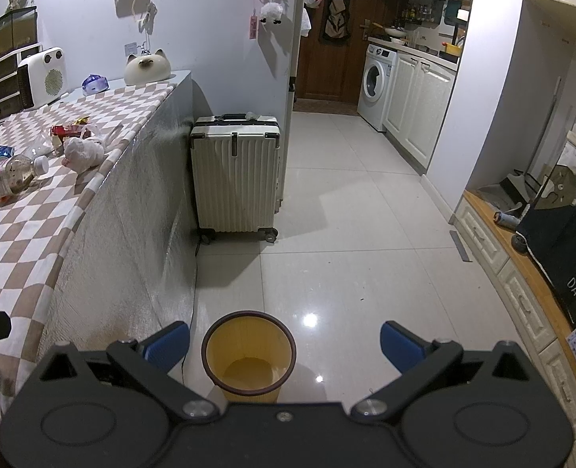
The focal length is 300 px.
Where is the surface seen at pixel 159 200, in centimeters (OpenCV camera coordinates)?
(-32.0, -8.5, 68.5)

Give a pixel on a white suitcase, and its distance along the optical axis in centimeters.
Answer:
(235, 181), 115.4 centimeters

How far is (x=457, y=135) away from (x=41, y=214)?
1900 millimetres

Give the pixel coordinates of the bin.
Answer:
(249,356)

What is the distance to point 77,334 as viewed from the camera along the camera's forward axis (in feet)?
0.861

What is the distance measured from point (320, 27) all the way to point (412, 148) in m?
1.685

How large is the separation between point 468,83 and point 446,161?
537 millimetres

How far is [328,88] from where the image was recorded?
2.999m

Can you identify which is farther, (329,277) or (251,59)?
(329,277)

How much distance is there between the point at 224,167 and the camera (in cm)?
110.2

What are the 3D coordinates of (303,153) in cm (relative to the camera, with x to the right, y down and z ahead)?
(10.9, -58.5, 208.9)

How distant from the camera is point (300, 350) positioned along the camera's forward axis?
38.73 inches

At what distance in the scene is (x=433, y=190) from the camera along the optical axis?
1.795 metres

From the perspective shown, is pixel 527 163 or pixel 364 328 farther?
pixel 527 163

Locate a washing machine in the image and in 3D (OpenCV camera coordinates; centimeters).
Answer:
[376, 82], at (84.5, -147.7, 250.4)

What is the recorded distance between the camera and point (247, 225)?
1314mm

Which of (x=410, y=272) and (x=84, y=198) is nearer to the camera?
(x=84, y=198)

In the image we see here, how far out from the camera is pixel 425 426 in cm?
4.4

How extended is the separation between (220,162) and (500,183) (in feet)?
5.203

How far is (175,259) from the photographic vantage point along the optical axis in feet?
2.826
